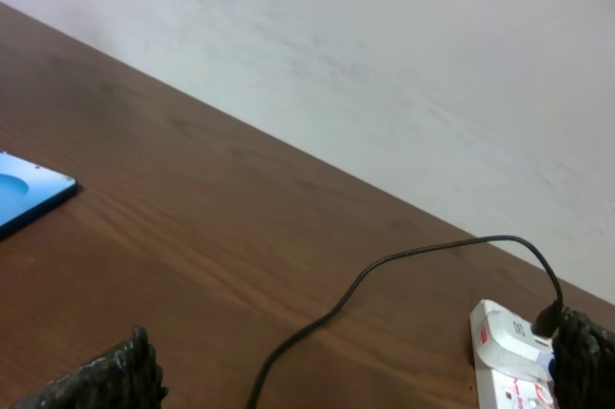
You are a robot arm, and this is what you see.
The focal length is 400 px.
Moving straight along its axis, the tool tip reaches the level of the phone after 8.7 inches.
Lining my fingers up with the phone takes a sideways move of 10.5 inches left.
